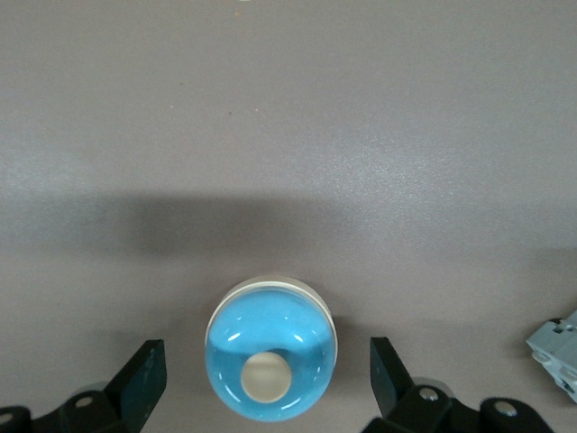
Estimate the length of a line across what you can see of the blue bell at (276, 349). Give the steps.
Actual size ≈ 5.6 cm
Endpoints: (206, 349), (336, 349)
Size in the image = 336 - 206 = 130 px
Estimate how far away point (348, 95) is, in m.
0.170
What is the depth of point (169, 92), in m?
0.170
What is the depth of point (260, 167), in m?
0.172
